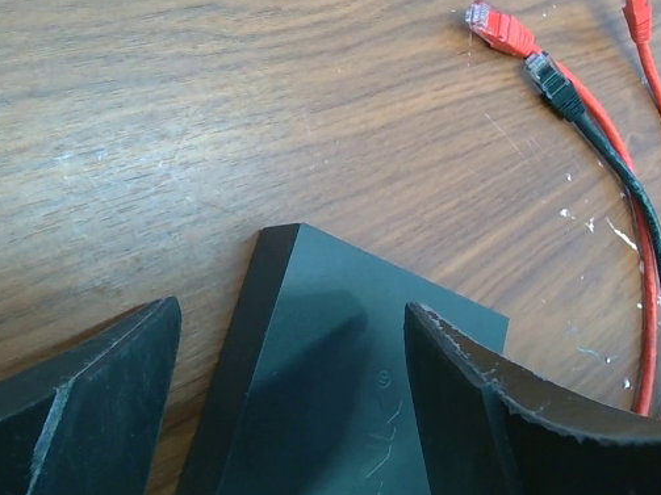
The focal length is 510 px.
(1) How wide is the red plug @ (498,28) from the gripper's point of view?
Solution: About 16 mm.
